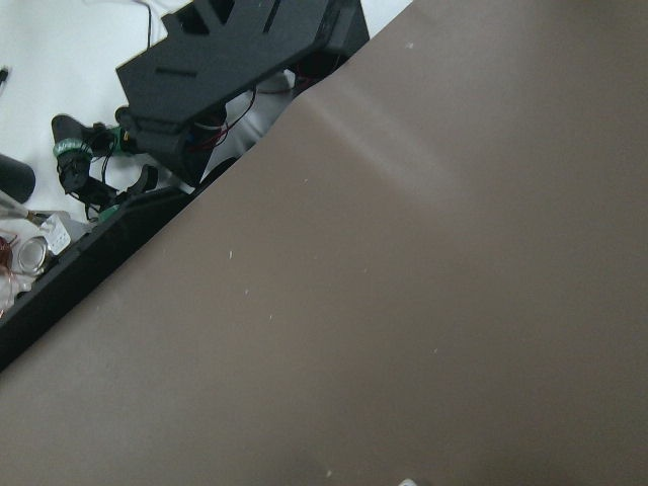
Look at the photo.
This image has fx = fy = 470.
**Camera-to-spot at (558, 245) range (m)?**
0.380

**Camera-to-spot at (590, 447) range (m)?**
0.345

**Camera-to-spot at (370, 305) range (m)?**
0.415

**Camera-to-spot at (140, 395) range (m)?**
0.463

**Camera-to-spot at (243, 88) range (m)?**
0.468

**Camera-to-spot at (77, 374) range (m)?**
0.490

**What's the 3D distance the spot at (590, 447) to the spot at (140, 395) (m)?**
0.395

